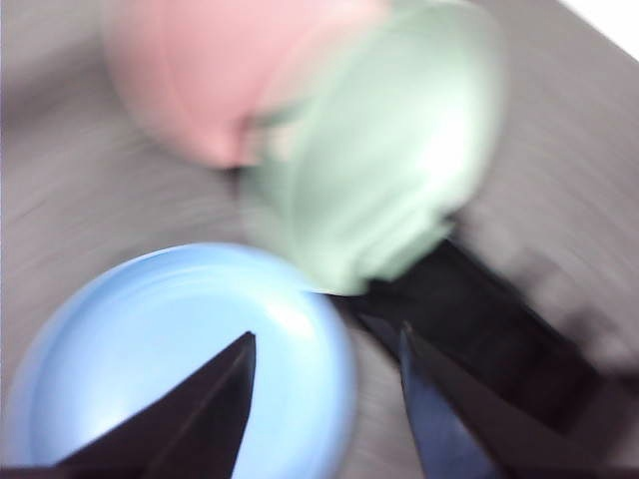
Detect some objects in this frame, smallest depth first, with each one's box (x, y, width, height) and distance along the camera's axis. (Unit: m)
1. light green cup: [245, 1, 260, 293]; 0.311 m
2. blue plate: [3, 243, 352, 236]; 0.315 m
3. black plastic object: [346, 240, 284, 212]; 0.352 m

